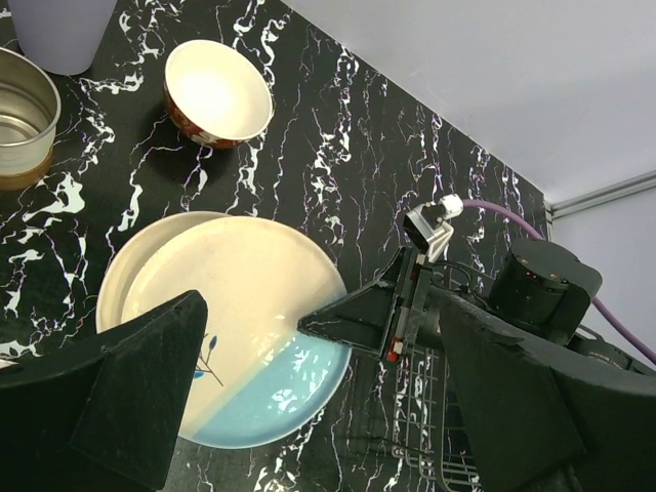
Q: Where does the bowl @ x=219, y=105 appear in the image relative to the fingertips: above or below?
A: The bowl @ x=219, y=105 appears above the fingertips in the image.
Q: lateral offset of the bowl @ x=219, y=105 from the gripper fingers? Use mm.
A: 125 millimetres to the left, roughly.
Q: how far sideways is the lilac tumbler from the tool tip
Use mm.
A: About 228 millimetres to the left.
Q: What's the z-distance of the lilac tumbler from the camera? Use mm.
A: About 334 millimetres.
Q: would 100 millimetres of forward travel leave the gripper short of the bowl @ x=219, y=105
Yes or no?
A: yes
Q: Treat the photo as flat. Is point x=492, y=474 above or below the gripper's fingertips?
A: Point x=492, y=474 appears below the gripper's fingertips in the photo.
